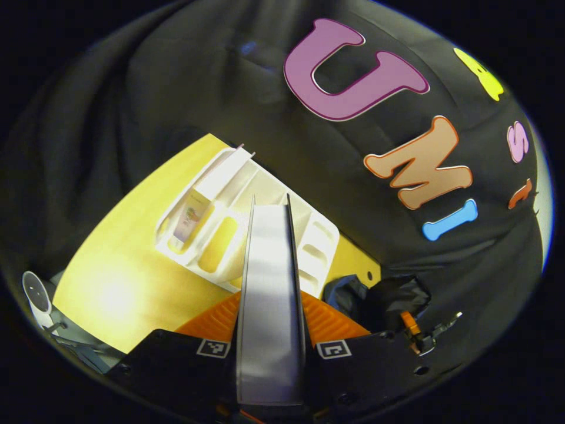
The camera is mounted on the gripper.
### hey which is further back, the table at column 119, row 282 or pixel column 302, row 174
pixel column 302, row 174

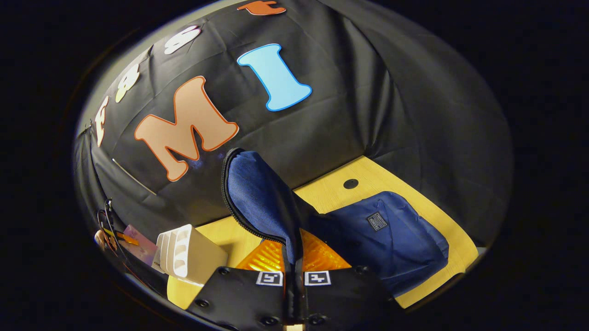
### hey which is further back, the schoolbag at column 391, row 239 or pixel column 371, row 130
pixel column 371, row 130

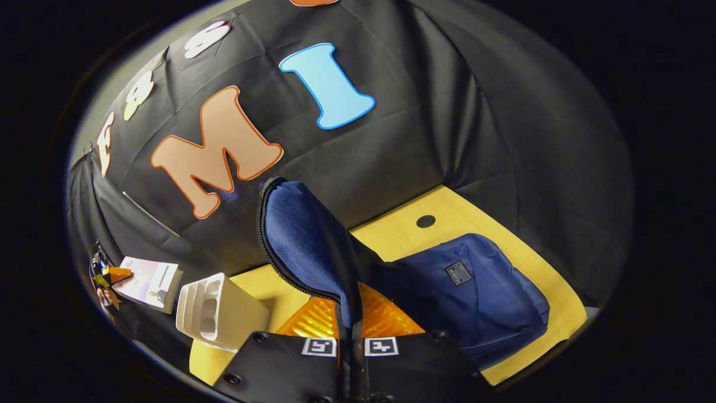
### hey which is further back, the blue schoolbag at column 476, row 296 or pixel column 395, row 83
pixel column 395, row 83

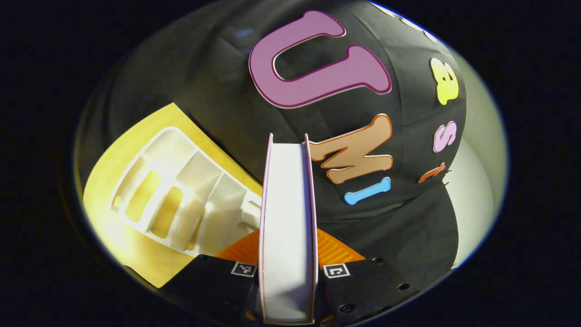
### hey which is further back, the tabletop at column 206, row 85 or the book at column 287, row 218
tabletop

